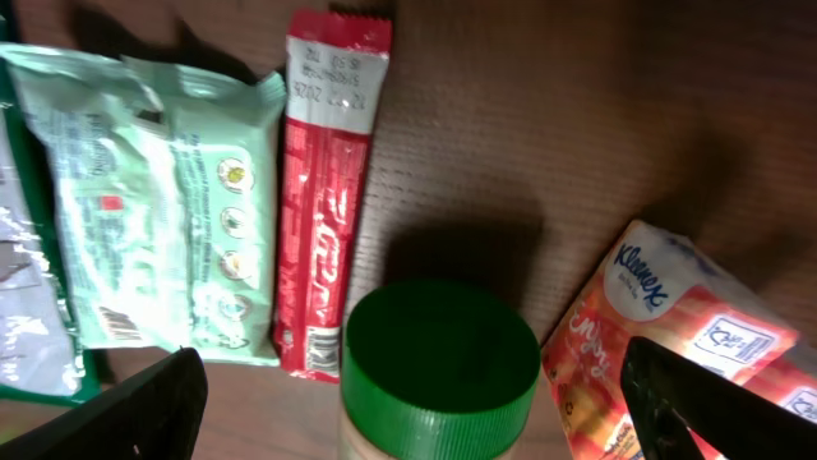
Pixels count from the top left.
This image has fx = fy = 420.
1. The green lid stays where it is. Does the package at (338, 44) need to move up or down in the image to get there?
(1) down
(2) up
(1) down
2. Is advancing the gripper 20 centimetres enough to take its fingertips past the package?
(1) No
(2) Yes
(2) Yes
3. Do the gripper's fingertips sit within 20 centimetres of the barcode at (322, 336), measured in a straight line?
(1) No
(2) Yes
(2) Yes
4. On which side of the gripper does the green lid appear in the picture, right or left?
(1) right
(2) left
(1) right
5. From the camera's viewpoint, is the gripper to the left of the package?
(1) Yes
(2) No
(2) No
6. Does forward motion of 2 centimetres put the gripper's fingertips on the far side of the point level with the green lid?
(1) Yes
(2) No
(2) No
